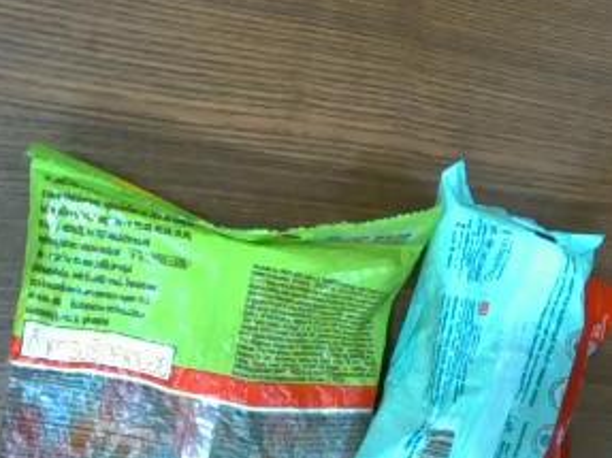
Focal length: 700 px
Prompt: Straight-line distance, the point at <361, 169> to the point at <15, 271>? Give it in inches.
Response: About 5.2 inches

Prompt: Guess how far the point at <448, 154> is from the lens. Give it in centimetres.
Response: About 28.0 centimetres

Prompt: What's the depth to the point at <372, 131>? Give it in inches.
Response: About 10.7 inches

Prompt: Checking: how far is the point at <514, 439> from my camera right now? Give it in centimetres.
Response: About 25.2 centimetres

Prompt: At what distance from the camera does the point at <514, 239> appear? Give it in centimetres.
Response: About 24.8 centimetres

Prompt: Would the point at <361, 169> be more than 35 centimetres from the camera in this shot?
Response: No

